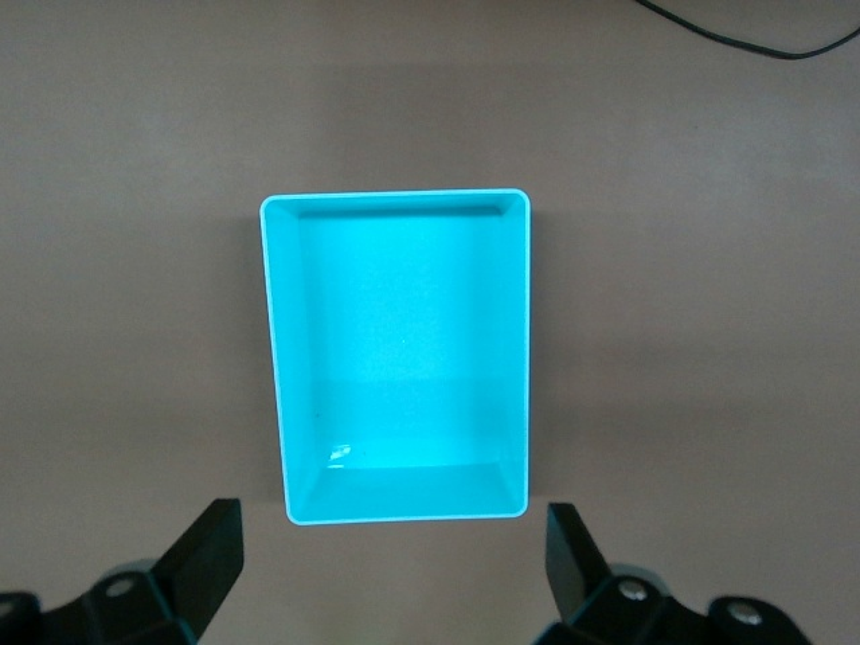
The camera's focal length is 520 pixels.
**Question:** Distance from the jaw tips to the empty cyan bin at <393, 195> along the approach axis in inches? Round it.
**Answer:** 12

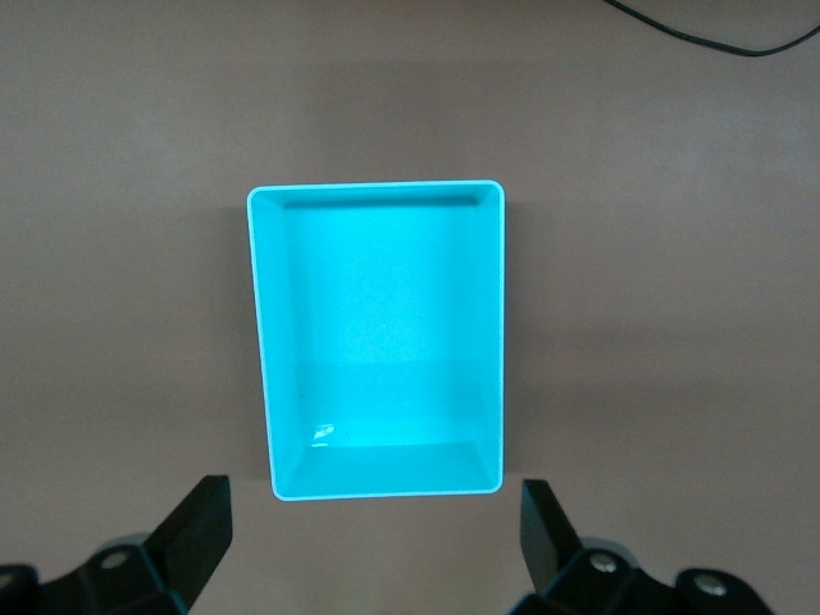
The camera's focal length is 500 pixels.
**Question:** Distance from the jaw tips to the bin at <263, 335> along the approach axis in inches? Round it.
**Answer:** 13

